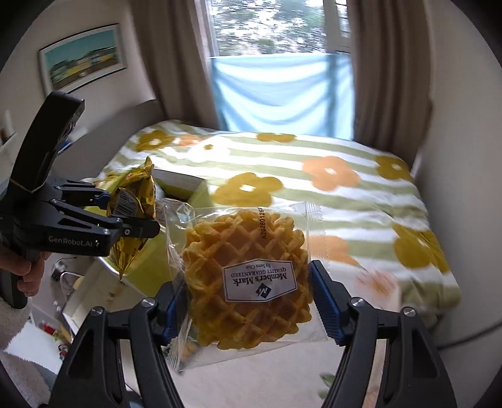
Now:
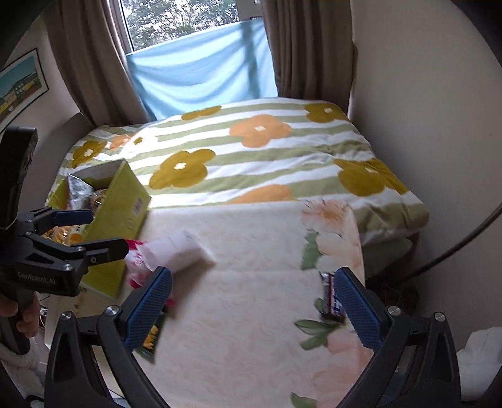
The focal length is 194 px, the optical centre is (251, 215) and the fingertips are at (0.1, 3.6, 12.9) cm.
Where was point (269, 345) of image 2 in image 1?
[294, 388]
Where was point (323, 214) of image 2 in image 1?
[373, 285]
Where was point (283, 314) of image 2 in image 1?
[314, 365]
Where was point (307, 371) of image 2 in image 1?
out of view
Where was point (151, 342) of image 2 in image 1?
[185, 356]
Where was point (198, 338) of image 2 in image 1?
[233, 366]
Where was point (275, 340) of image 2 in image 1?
[300, 385]
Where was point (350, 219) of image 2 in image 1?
[395, 295]
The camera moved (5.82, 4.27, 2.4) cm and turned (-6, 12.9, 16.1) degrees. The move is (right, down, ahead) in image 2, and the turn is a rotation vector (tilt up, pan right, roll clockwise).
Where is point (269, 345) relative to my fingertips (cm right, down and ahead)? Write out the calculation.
In image 1: (294, 388)
Lens distortion: too large to triangulate
Depth ≈ 22.0 cm
Right of the camera ≈ 2.5 cm
Down from the camera ≈ 17.7 cm
Offset = (right, down, depth) − fingertips = (2.5, 17.7, 22.0) − (0.1, 3.6, 12.9) = (2.4, 14.1, 9.1) cm
Between the fingers? no
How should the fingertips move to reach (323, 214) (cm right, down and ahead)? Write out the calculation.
In image 1: (373, 285)
Lens distortion: too large to triangulate
Depth ≈ 33.4 cm
Right of the camera ≈ 12.9 cm
Down from the camera ≈ -0.2 cm
Offset = (right, down, depth) − fingertips = (12.9, -0.2, 33.4) − (0.1, 3.6, 12.9) = (12.8, -3.8, 20.5) cm
Between the fingers? no
